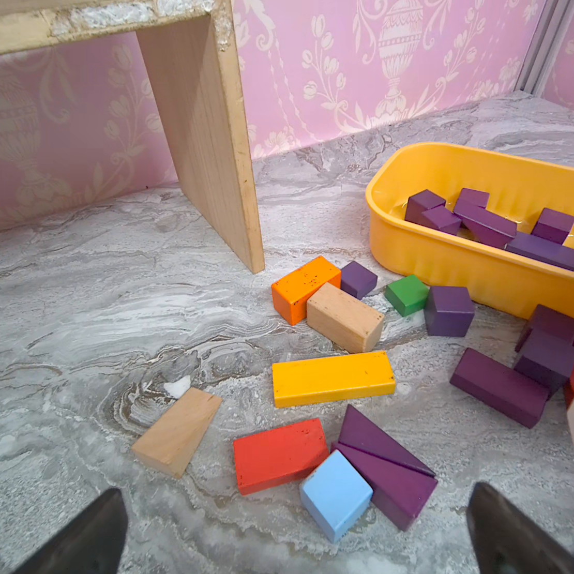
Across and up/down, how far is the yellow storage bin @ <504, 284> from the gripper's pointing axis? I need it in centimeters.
right 16.8 cm, down 2.7 cm
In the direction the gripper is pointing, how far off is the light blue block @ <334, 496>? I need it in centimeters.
about 6.6 cm
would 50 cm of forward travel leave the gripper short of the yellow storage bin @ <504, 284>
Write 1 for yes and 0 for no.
0
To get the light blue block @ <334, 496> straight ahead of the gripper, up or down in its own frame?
down
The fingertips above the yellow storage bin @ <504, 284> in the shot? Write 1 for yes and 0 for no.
0
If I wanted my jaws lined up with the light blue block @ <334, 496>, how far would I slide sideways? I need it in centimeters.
right 2.0 cm
